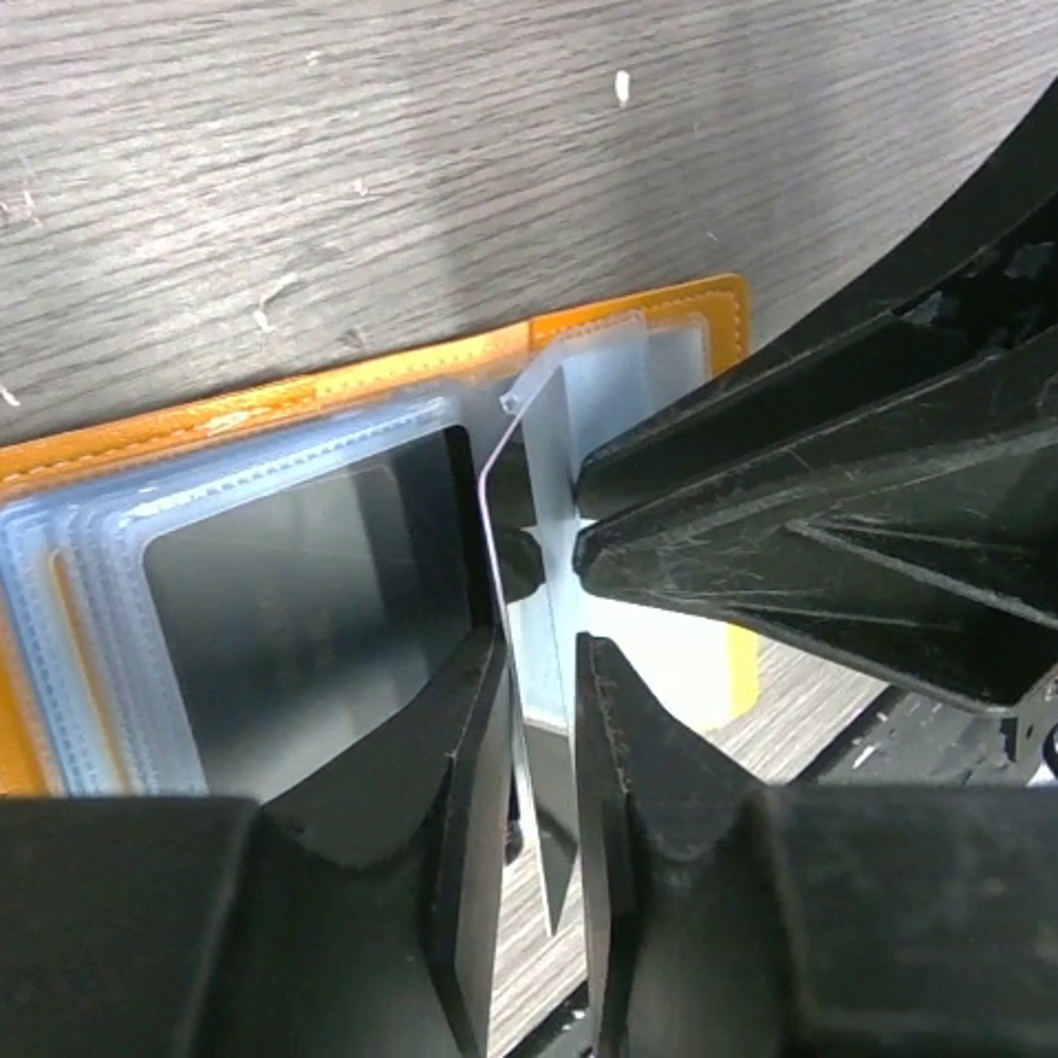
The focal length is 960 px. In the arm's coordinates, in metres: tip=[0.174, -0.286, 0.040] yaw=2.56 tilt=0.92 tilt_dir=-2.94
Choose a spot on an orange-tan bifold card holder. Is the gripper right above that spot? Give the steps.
Orange-tan bifold card holder: pixel (181, 578)
Where the gripper would land: (463, 618)
Error right in the image ≈ -0.047 m
Error up in the image ≈ 0.018 m
Image right, in the arm's axes = (cos(yaw), sin(yaw)) = (cos(2.56), sin(2.56)) = (-0.836, 0.549)
Image up, in the arm's axes = (-sin(yaw), cos(yaw)) = (-0.549, -0.836)
Move = error right × image right + error up × image up = -0.047 × (-0.836, 0.549) + 0.018 × (-0.549, -0.836) = (0.029, -0.041) m
Goal = tip + move = (0.174, -0.286) + (0.029, -0.041) = (0.203, -0.327) m
Distance to move = √(0.029² + (-0.041)²) = 0.050 m
Lined up (within 0.02 m)? 0.050 ≥ 0.02, so no
